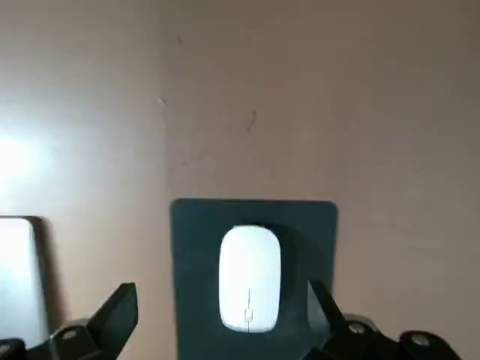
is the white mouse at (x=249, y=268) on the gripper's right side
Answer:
yep
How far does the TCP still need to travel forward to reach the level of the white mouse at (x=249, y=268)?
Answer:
Something like 114 mm.
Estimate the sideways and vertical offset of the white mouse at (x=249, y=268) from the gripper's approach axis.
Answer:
Move 16 mm to the right and 41 mm down.
